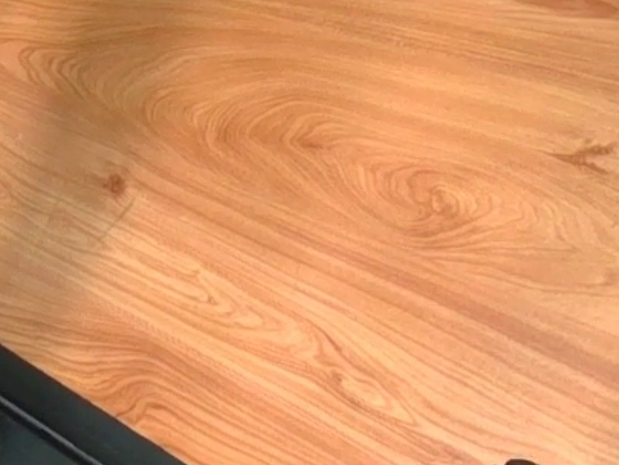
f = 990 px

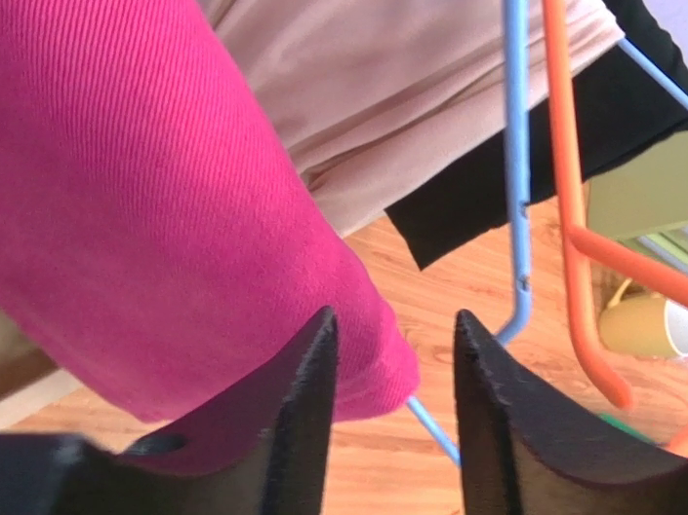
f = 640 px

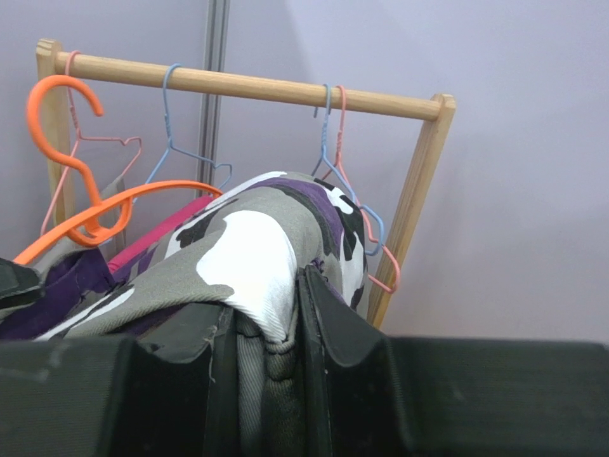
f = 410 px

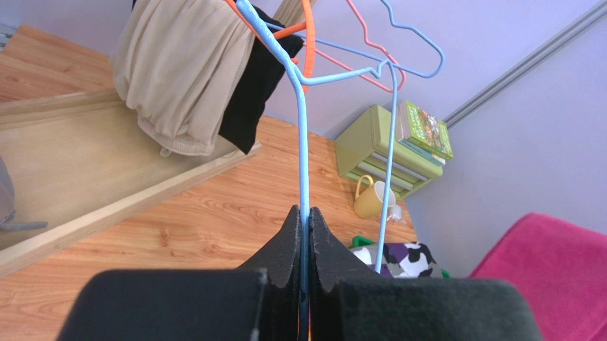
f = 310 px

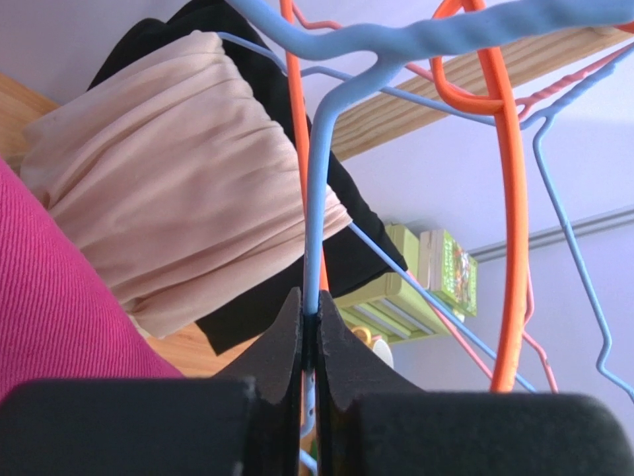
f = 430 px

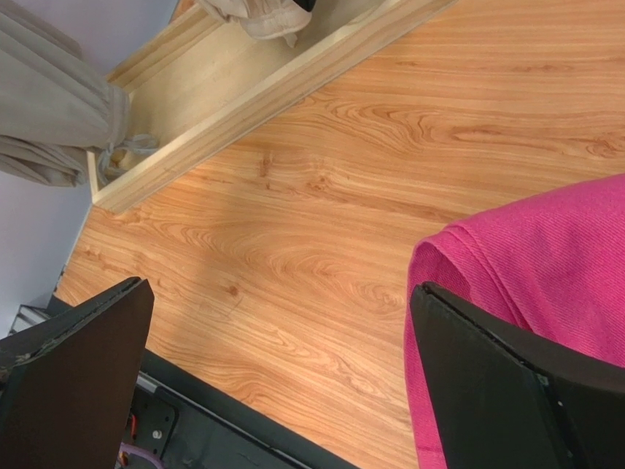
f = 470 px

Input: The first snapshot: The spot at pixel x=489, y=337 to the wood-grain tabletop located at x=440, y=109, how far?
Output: 10.9 centimetres
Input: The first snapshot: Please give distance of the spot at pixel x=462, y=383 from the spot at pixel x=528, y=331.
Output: 3.5 centimetres
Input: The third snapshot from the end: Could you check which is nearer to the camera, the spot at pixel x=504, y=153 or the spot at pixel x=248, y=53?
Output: the spot at pixel x=248, y=53
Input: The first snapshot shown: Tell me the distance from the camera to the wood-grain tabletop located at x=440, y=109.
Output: 46.7 centimetres
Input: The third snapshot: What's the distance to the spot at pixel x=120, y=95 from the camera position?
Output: 69.1 centimetres
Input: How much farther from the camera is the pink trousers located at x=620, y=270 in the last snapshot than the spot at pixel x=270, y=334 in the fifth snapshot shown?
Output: 14.9 centimetres
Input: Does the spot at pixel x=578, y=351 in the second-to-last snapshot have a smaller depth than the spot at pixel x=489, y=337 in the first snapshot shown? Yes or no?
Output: no
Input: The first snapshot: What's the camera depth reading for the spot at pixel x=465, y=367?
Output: 42.9 centimetres
